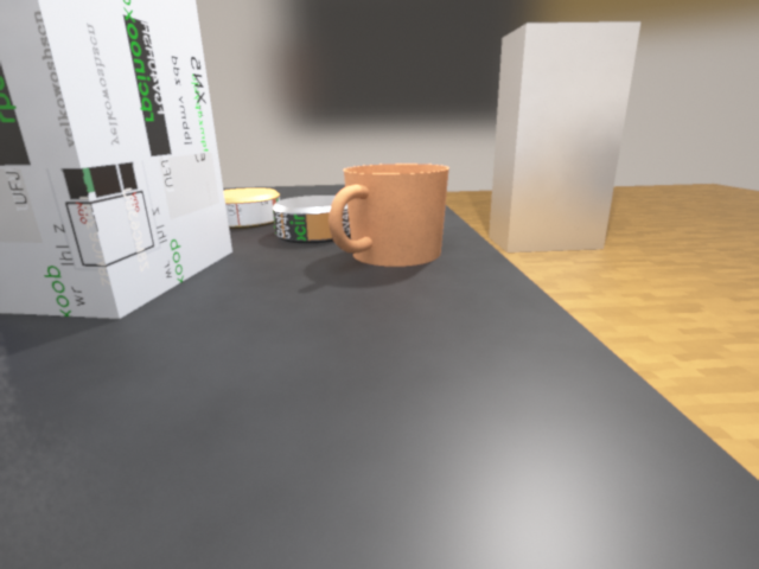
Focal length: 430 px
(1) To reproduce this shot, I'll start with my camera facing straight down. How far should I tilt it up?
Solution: Approximately 70°
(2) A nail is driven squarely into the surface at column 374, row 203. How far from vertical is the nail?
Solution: Approximately 86°
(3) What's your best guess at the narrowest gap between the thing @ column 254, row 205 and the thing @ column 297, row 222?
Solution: Approximately 35 millimeters
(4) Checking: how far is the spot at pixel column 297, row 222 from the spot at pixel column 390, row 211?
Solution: Approximately 120 millimeters
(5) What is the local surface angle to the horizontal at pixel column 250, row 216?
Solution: Approximately 90°
